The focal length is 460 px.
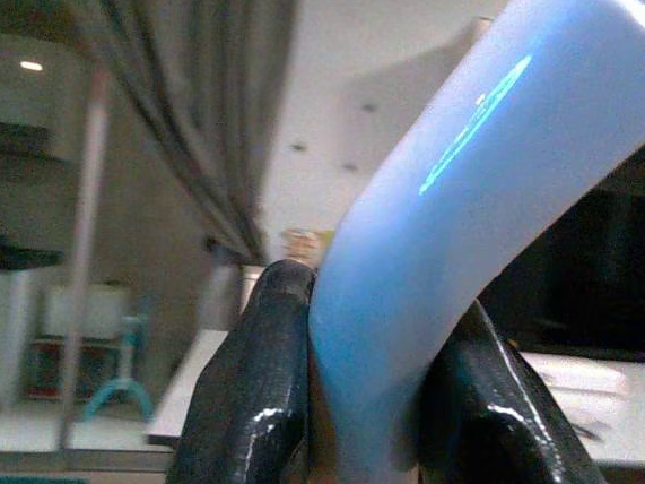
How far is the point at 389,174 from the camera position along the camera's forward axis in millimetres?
63

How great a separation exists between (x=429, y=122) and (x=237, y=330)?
1.58 inches

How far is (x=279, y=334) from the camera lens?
0.063 meters

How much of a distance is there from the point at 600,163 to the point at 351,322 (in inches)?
1.56

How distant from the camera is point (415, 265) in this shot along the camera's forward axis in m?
0.059

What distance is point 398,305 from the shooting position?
0.061m

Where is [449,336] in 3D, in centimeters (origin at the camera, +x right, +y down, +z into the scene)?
(1.8, 1.3, 6.5)

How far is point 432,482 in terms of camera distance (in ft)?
0.215

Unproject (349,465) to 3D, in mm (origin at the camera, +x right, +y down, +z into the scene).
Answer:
(4, 34, 71)

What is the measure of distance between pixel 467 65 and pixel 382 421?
52 millimetres

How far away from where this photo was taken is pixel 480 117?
5.9 cm

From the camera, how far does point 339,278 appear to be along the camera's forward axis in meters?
0.064

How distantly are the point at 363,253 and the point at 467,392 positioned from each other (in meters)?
0.022

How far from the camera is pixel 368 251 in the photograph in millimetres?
61

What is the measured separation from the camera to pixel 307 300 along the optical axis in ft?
0.241

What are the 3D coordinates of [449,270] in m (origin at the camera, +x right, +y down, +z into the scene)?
(0.016, 0.004, 0.060)
